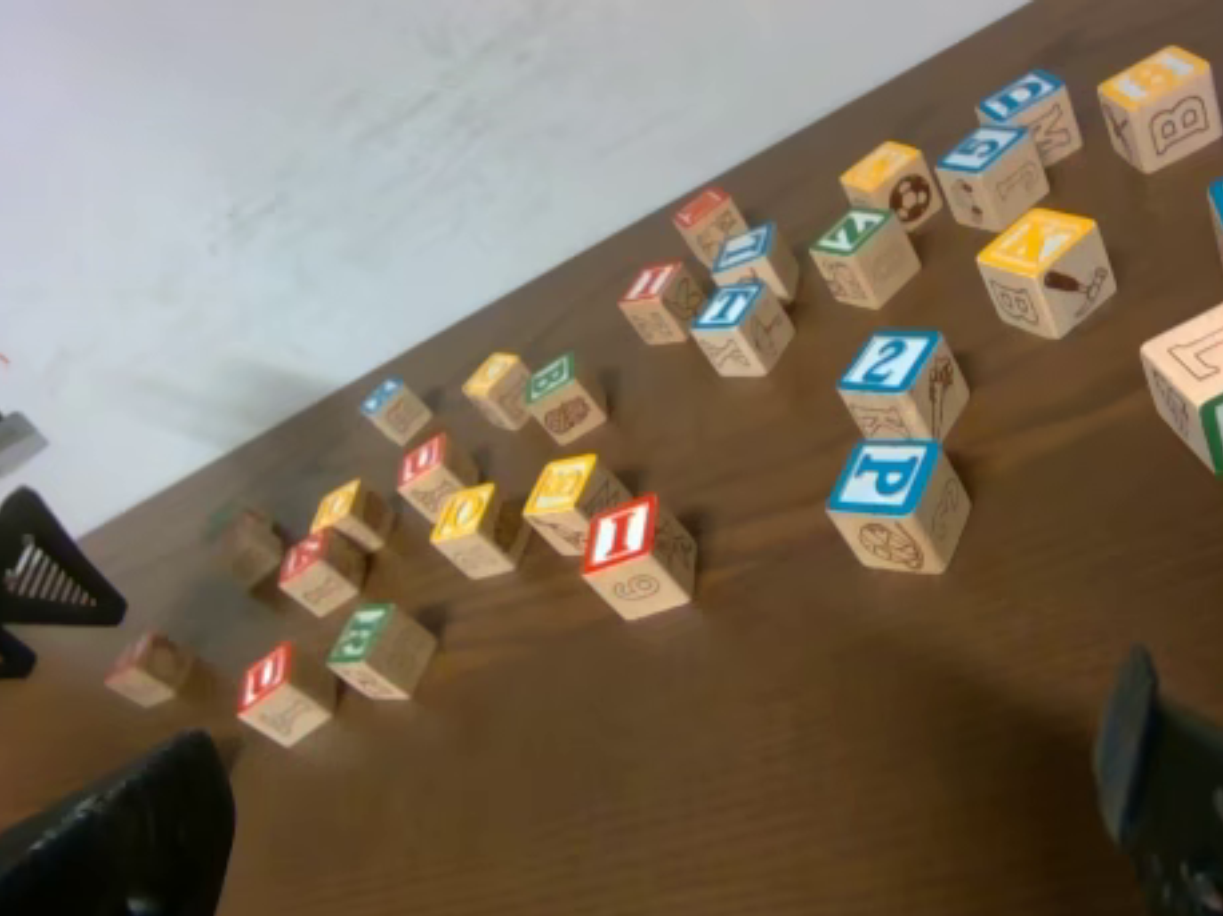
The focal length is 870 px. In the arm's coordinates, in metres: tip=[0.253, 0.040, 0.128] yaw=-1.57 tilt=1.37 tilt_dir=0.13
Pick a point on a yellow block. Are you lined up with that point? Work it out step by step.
Yellow block: pixel (1173, 65)
Where the gripper would land if lowered straight down: below the picture
Gap right in the picture: about 0.169 m
Gap up in the picture: about 0.302 m
Picture right, in the arm's axes = (cos(yaw), sin(yaw)) = (cos(-1.57), sin(-1.57)) = (0.001, -1.000)
Picture up, in the arm's axes = (-sin(yaw), cos(yaw)) = (1.000, 0.001)
Move = gap right * picture right + gap up * picture up = 0.169 * (0.001, -1.000) + 0.302 * (1.000, 0.001) = (0.302, -0.169) m
Target = tip + move = (0.253, 0.040) + (0.302, -0.169) = (0.555, -0.129) m
Distance to move = sqrt(0.302^2 + (-0.169)^2) = 0.346 m
Lined up (within 0.02 m)? 0.346 >= 0.02, so no
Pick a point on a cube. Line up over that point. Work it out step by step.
Cube: pixel (901, 498)
Where the gripper would land if lowered straight down: below the picture
Gap right in the picture: about 0.020 m
Gap up in the picture: about 0.146 m
Picture right, in the arm's axes = (cos(yaw), sin(yaw)) = (cos(-1.57), sin(-1.57)) = (0.001, -1.000)
Picture up, in the arm's axes = (-sin(yaw), cos(yaw)) = (1.000, 0.001)
Move = gap right * picture right + gap up * picture up = 0.020 * (0.001, -1.000) + 0.146 * (1.000, 0.001) = (0.146, -0.020) m
Target = tip + move = (0.253, 0.040) + (0.146, -0.020) = (0.399, 0.020) m
Distance to move = sqrt(0.146^2 + (-0.020)^2) = 0.147 m
Lined up to begin with (within 0.02 m)? 0.147 >= 0.02, so no
